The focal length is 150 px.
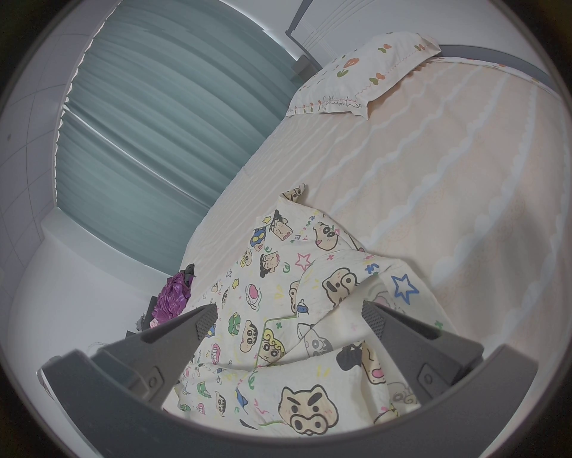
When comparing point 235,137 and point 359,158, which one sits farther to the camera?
point 235,137

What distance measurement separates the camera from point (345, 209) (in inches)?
8.19

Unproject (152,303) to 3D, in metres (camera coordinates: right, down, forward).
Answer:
(-2.028, 1.123, 1.727)

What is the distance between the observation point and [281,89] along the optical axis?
1057 millimetres

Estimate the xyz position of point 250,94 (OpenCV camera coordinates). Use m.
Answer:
(-0.302, -1.147, 1.032)

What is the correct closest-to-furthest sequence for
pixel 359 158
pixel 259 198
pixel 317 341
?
pixel 317 341
pixel 359 158
pixel 259 198

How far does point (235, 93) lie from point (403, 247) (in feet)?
5.091

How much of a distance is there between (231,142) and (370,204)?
4.761 ft

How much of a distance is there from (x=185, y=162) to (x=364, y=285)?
169.4cm

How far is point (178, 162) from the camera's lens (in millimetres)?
1240

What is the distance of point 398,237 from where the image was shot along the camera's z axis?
137 millimetres

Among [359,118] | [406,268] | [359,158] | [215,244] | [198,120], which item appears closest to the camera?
[406,268]

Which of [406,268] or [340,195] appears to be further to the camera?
[340,195]

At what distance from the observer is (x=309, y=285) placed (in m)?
0.168

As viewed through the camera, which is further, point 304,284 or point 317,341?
point 304,284

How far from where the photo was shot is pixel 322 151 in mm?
332

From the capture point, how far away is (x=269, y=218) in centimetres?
34.2

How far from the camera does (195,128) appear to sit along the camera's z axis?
1.097 m

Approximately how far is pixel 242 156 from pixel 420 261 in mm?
1531

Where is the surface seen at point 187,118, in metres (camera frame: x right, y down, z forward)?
(-0.865, -0.970, 1.026)

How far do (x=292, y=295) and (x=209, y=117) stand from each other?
1.534 meters

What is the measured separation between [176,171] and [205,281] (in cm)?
136.1

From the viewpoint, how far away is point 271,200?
15.79 inches
